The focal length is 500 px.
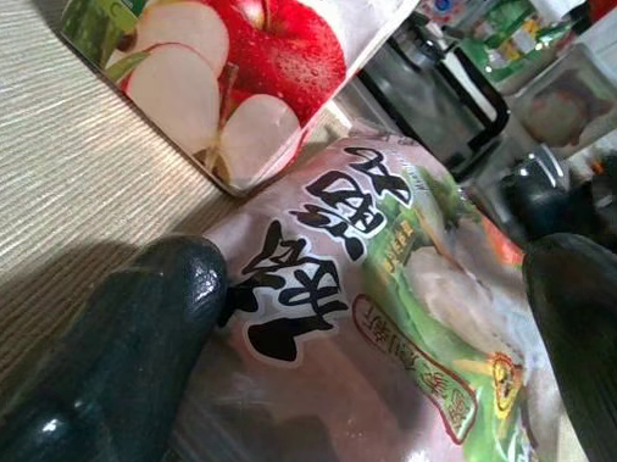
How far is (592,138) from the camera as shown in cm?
72.7

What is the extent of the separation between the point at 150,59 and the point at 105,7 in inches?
0.69

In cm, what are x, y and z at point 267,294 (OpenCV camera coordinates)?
(-0.8, 1.2, 9.7)

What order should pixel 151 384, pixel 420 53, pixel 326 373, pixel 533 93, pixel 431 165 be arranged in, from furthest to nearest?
pixel 533 93
pixel 420 53
pixel 431 165
pixel 326 373
pixel 151 384

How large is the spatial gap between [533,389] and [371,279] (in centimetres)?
5.7

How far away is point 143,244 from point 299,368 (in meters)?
0.05

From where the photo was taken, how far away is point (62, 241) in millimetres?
101

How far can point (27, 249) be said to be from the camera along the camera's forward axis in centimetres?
9.5

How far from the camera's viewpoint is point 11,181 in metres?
0.10

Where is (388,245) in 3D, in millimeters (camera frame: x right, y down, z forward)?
(20, 4, 122)

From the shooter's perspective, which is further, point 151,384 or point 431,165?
point 431,165

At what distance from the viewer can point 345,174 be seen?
0.453 feet

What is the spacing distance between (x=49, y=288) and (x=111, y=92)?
0.200 ft

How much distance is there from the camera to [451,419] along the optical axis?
10.1 cm

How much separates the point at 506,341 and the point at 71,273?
0.349 feet

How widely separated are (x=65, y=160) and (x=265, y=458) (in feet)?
0.26

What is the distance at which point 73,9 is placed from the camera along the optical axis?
0.428 feet

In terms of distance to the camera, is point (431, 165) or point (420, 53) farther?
point (420, 53)

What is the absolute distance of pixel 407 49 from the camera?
0.33 meters

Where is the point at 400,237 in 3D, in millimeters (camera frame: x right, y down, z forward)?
(24, 2, 129)

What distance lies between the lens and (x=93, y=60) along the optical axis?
132 millimetres

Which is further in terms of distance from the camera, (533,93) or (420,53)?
(533,93)

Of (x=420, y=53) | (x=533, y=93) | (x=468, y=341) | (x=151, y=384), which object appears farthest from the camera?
(x=533, y=93)
